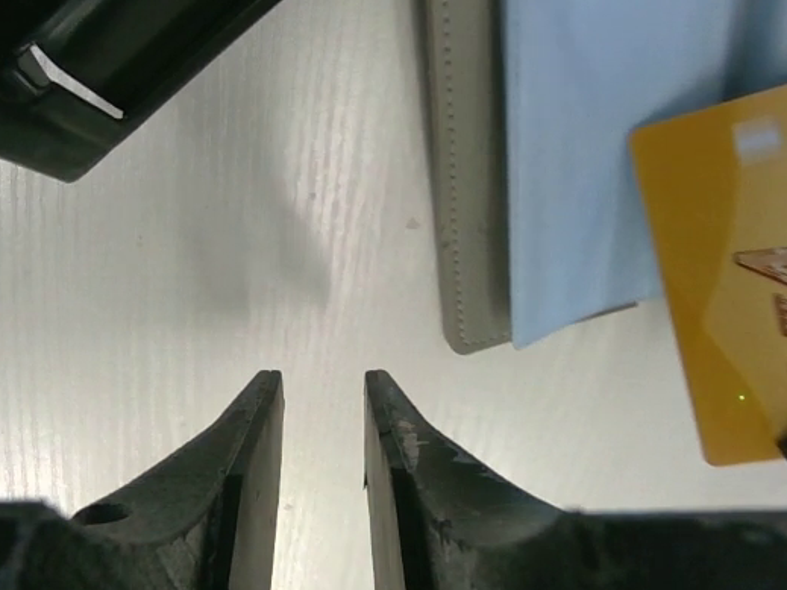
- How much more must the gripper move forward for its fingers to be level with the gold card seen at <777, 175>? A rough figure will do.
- The gold card seen at <777, 175>: 4cm.
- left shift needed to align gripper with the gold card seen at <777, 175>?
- No.
